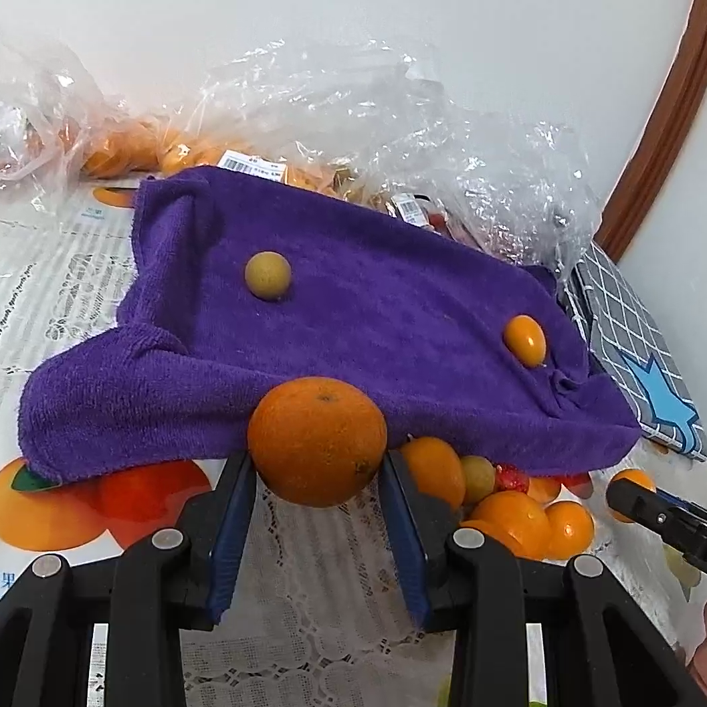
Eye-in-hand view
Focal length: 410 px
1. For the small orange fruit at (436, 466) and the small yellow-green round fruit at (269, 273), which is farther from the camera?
The small yellow-green round fruit.
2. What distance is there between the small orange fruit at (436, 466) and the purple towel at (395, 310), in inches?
5.8 in.
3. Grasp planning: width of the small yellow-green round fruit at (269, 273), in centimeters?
2.6 cm.
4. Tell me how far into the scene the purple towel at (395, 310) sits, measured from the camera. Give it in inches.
11.0 in.
